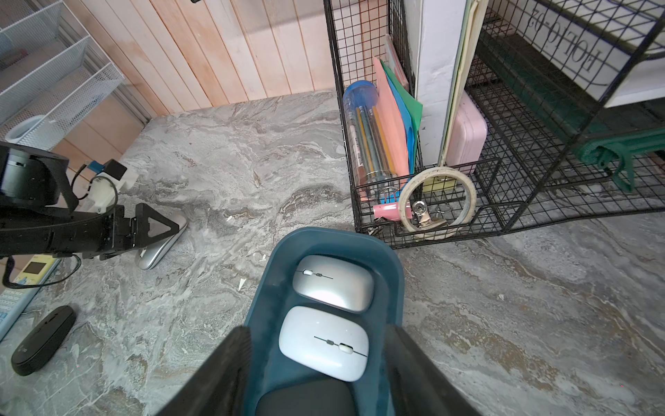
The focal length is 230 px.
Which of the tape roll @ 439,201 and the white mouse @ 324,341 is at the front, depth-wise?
For the tape roll @ 439,201 versus the white mouse @ 324,341, closer to the camera is the white mouse.

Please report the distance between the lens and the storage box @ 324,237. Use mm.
The storage box @ 324,237 has a depth from the camera of 309 mm.

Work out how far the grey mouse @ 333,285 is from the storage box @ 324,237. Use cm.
The straight-line distance between the grey mouse @ 333,285 and the storage box @ 324,237 is 5.8 cm.

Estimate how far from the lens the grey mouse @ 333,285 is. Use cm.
In this image, the depth of the grey mouse @ 333,285 is roughly 30.0 cm.

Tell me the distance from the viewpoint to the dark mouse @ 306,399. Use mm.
The distance between the lens and the dark mouse @ 306,399 is 249 mm.

